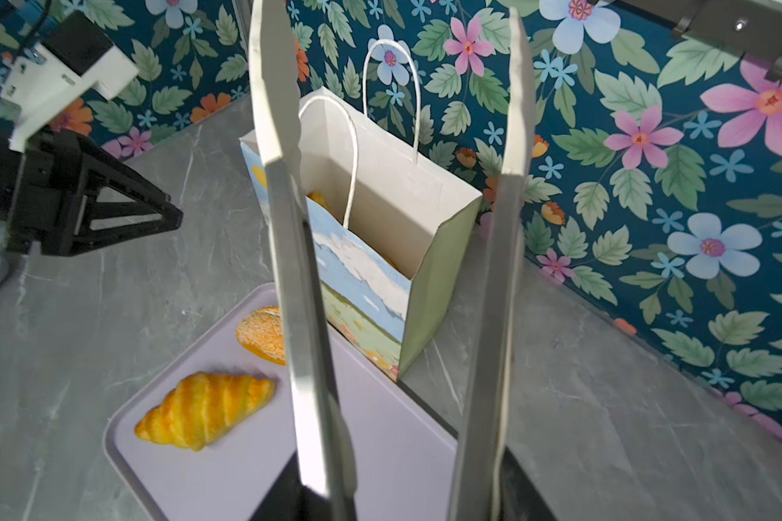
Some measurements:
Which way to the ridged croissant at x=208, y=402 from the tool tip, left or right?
left
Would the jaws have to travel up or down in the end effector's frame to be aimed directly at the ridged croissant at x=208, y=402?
down
